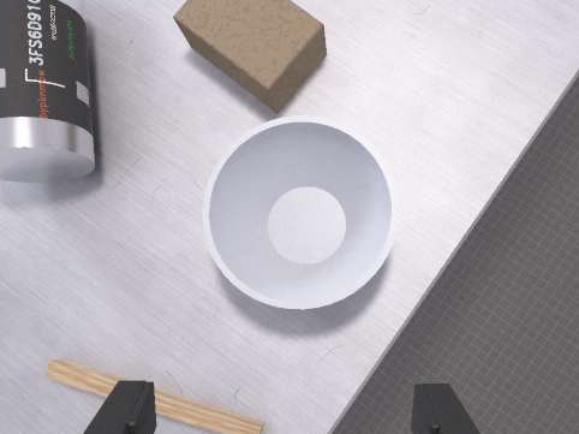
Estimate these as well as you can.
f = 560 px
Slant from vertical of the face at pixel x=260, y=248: 35 deg
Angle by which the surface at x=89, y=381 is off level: 0 deg
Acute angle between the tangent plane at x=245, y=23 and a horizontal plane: 0 deg
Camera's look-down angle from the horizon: 77 deg
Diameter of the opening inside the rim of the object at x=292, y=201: 8.6 cm
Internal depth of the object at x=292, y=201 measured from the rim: 4.2 cm
